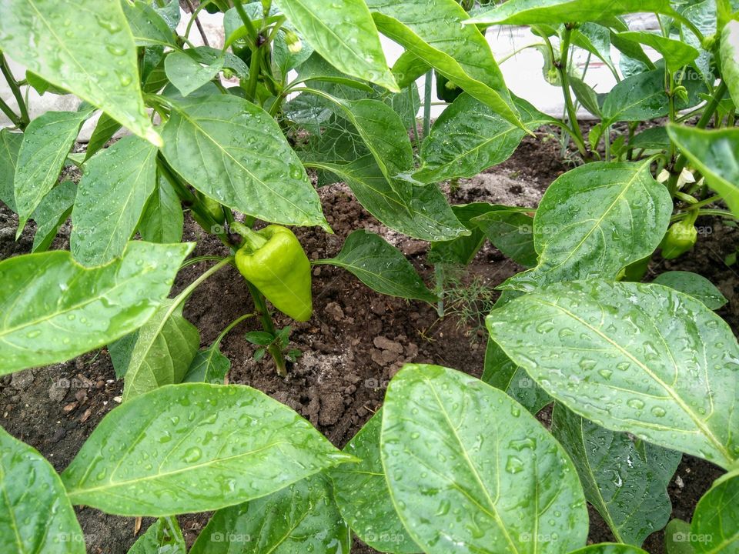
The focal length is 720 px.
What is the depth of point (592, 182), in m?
0.467
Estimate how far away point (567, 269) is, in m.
0.440
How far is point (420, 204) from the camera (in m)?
0.529
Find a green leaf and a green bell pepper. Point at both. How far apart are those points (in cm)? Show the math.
Green leaf: at (193, 452), depth ≈ 34.8 cm
Green bell pepper: at (277, 268), depth ≈ 54.2 cm
Gap across the image ≈ 9.2 cm
Depth gap = 54.2 - 34.8 = 19.4 cm
Total distance = √(gap across the image² + depth gap²) = √(9.2² + 19.4²) = 21.5 cm
